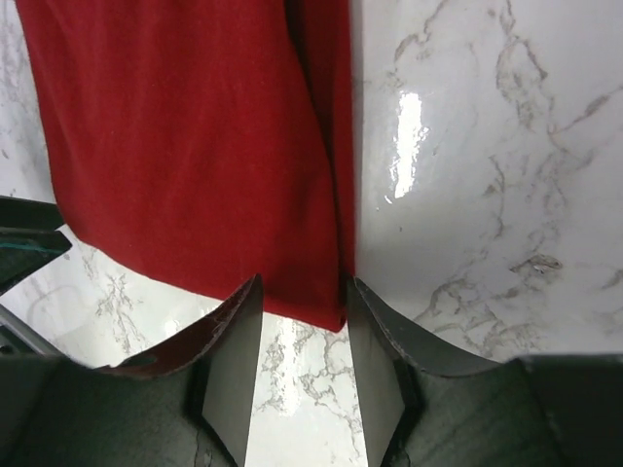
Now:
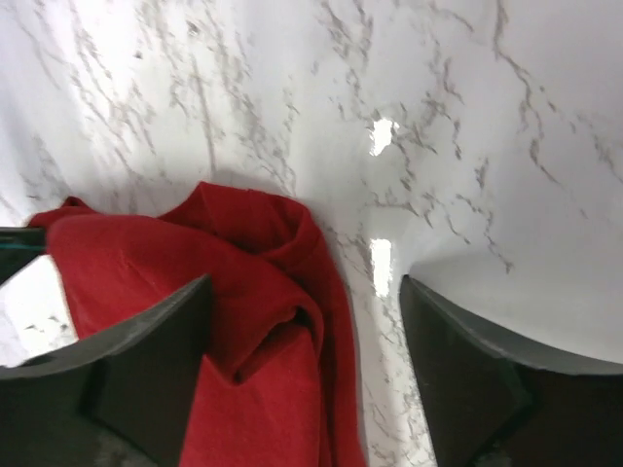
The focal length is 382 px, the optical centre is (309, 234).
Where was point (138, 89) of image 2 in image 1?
out of view
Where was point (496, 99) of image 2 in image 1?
out of view
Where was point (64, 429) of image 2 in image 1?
on the gripper
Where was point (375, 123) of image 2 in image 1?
out of view
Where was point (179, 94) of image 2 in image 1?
out of view
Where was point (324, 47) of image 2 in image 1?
out of view
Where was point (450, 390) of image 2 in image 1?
on the gripper
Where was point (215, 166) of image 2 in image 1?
out of view
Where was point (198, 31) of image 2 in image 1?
out of view
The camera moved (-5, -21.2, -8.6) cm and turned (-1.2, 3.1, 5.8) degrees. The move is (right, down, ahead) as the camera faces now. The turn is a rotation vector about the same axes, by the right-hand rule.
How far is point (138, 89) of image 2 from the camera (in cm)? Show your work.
In image 1: out of view, so can't triangulate
Estimated depth ≈ 18.5 cm
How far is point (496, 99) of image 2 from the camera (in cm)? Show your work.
In image 1: out of view, so can't triangulate
Estimated depth ≈ 11.3 cm
